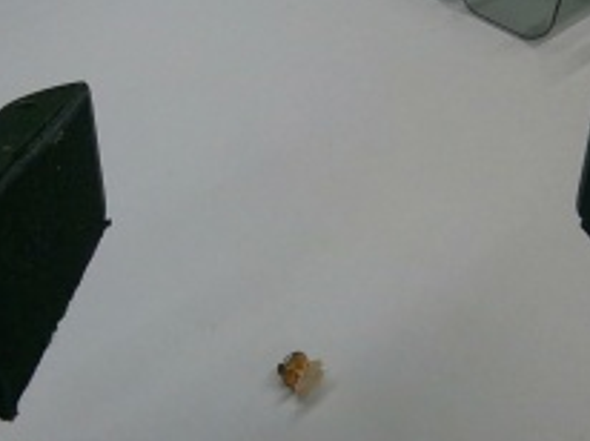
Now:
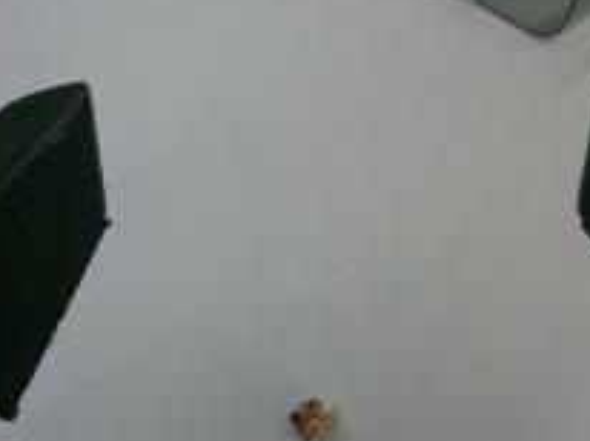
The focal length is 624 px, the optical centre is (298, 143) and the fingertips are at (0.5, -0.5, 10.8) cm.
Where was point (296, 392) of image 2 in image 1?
[284, 348]
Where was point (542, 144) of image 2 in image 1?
[531, 135]
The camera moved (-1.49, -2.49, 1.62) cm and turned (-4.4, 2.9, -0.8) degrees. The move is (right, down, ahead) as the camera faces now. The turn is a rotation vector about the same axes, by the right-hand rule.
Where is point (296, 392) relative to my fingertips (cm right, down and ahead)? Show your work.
In image 1: (284, 348)
Lens distortion: small
Corrected for the turn = (284, 348) rotated by (4.4, -2.9, 0.8) degrees = (250, 296)
Disparity in y = 296 - 392 = -96 px
Pixels from centre = 296 - 143 = 153 px
Depth = (focal length * move down - pixels from centre * move ahead) / disparity = (624 * (-2.49) - 153 * 1.62) / (-96) = (-1553.76 - 247.86) / (-96) = -1801.62 / (-96) = 18.8 cm
Right of the camera = (x - centre x) * depth / focal length = (296 - 298) * 18.8 / 624 = -0.1 cm
Down from the camera = (y - centre y) * depth / focal length = (392 - 143) * 18.8 / 624 = 7.5 cm
From the fingertips = (right, down, depth) - fingertips = (-0.1, 7.5, 18.8) - (0.5, -0.5, 10.8) = (-0.6, 8.0, 8.0) cm
Is that point where the fingertips would close? no
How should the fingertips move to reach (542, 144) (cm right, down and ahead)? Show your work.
In image 1: (531, 135)
Lens distortion: small
Corrected for the turn = (531, 135) rotated by (4.4, -2.9, 0.8) degrees = (497, 90)
Disparity in y = 90 - 144 = -54 px
Pixels from centre = 90 - 143 = -53 px
Depth = (focal length * move down - pixels from centre * move ahead) / disparity = (624 * (-2.49) - (-53) * 1.62) / (-54) = (-1553.76 - (-85.86)) / (-54) = -1467.9 / (-54) = 27.2 cm
Right of the camera = (x - centre x) * depth / focal length = (542 - 298) * 27.2 / 624 = 10.6 cm
Down from the camera = (y - centre y) * depth / focal length = (144 - 143) * 27.2 / 624 = 0.0 cm
From the fingertips = (right, down, depth) - fingertips = (10.6, 0.0, 27.2) - (0.5, -0.5, 10.8) = (10.1, 0.5, 16.4) cm
Is that point where the fingertips would close? no
